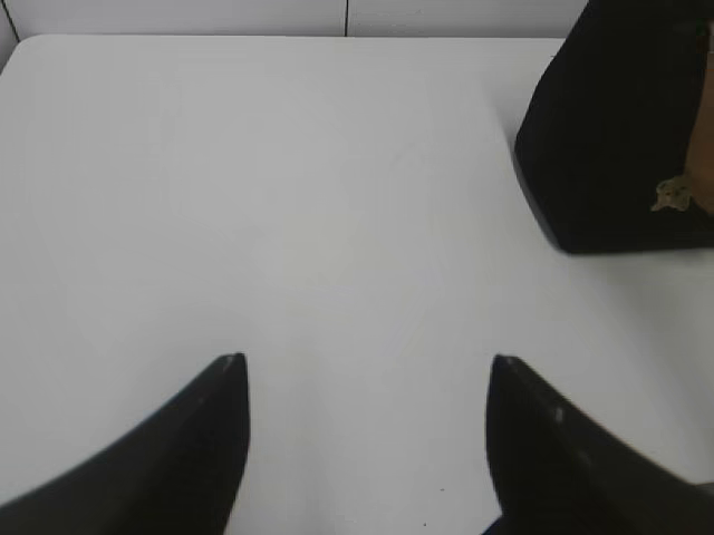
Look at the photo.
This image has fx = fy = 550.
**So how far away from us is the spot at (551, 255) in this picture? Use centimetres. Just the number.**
46.2

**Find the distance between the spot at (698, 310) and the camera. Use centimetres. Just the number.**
43.6

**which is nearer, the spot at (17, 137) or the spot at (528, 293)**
spot at (528, 293)

